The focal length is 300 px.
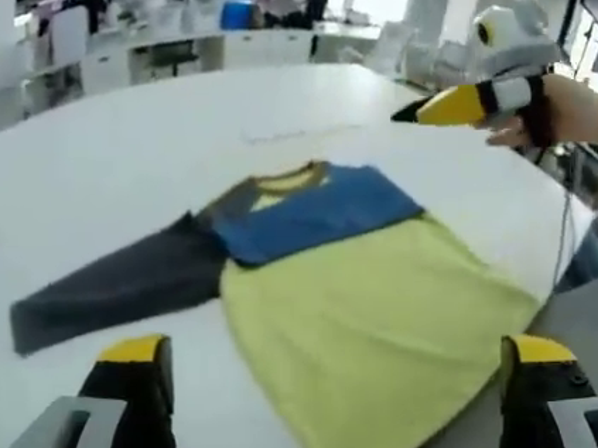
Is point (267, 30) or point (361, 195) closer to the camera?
point (361, 195)

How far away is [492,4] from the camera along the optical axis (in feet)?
10.609

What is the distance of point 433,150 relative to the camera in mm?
650

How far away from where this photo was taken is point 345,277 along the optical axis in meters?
0.359

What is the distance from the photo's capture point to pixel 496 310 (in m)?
0.323

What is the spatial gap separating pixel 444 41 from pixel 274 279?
3976 millimetres

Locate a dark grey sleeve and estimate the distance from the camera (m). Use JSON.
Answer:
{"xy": [118, 291], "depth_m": 0.311}

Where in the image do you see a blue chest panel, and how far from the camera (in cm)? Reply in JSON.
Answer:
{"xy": [315, 214], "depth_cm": 44.1}

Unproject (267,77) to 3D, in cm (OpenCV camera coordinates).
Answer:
(-12.1, -51.7, 97.2)

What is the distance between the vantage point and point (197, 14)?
6.132 feet

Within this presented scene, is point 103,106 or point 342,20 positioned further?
point 342,20

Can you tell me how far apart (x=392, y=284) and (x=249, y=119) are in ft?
1.703

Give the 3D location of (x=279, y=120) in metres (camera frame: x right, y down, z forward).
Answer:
(-0.051, -0.246, 0.689)

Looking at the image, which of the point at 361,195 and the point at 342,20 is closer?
the point at 361,195

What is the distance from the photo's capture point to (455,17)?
3.108m

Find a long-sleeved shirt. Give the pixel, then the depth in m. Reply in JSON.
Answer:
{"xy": [351, 320], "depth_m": 0.316}

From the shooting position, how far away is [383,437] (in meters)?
0.218

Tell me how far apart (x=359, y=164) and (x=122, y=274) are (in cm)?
45.4

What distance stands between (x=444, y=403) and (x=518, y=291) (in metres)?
0.215

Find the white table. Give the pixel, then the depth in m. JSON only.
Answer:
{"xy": [82, 192], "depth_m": 0.443}

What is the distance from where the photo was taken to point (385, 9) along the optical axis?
525.4 centimetres
